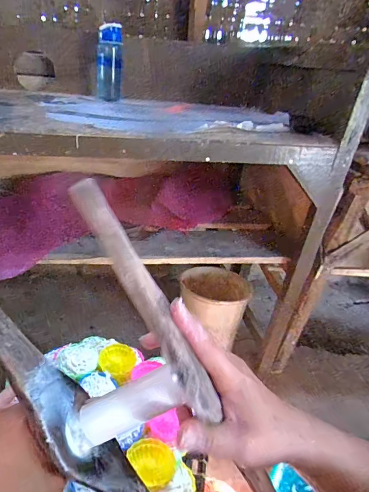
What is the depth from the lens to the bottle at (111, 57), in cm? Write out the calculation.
Edges: (110, 22), (108, 101)
True size across the line of sight ~ 23.0 cm
Apparent size = sqrt((110 - 108)**2 + (101 - 22)**2) = 79 px
Focal length ~ 340 px
Depth = focal length * true size / apparent size = 340 * 23.0 / 79 = 99.0 cm
